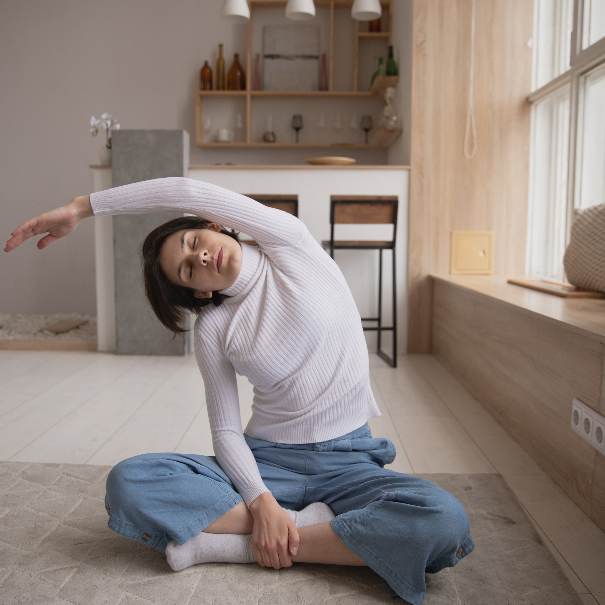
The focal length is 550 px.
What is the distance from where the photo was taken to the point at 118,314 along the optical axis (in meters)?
3.40

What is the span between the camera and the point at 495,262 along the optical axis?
11.4 ft

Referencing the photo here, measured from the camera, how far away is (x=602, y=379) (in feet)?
4.46

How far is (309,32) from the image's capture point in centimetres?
484

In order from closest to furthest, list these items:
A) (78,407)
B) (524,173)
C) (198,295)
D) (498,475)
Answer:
(198,295), (498,475), (78,407), (524,173)

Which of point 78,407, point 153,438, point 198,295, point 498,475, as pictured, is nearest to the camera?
point 198,295

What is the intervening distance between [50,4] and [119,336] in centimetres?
345

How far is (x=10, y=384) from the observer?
8.97 ft

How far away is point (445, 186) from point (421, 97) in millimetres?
568

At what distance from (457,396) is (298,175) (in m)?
1.67

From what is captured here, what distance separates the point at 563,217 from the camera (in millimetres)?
3133

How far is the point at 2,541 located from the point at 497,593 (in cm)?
113

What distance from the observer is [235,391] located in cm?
123

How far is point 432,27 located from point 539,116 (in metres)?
0.85

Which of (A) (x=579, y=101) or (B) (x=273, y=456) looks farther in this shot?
(A) (x=579, y=101)

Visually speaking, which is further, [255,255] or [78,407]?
[78,407]

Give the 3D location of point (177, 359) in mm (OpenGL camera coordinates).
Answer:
(-762, -345, -3336)

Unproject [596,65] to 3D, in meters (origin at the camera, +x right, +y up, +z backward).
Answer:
(1.38, 1.11, -2.58)

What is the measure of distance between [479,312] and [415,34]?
6.27ft

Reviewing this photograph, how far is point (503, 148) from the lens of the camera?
11.2 feet

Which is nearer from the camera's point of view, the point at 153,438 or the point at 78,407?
the point at 153,438

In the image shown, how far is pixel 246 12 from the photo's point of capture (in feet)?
12.2

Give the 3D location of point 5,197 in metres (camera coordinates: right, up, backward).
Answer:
(-2.78, 0.99, -5.12)
